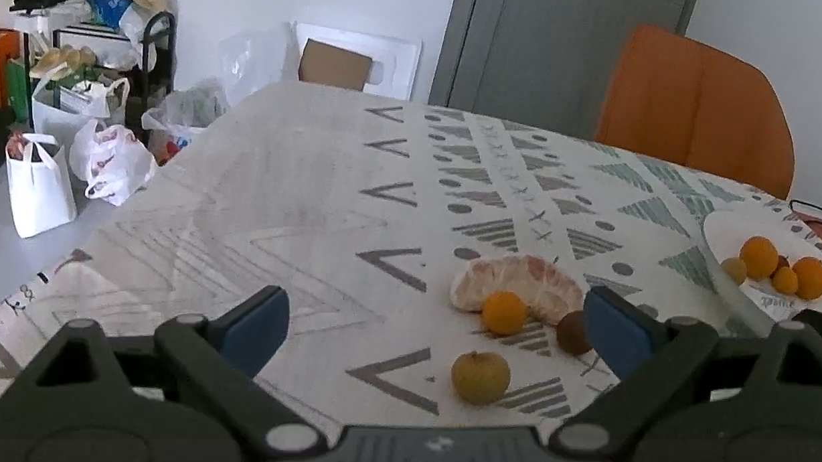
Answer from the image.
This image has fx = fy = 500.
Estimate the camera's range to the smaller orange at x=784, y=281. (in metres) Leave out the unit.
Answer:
0.37
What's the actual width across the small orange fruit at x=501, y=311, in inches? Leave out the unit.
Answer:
1
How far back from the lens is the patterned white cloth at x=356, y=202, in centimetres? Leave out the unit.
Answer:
35
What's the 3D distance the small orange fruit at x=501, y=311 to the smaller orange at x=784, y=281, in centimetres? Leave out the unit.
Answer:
30
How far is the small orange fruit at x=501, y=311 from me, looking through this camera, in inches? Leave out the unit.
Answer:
10
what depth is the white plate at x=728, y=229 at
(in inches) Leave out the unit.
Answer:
16
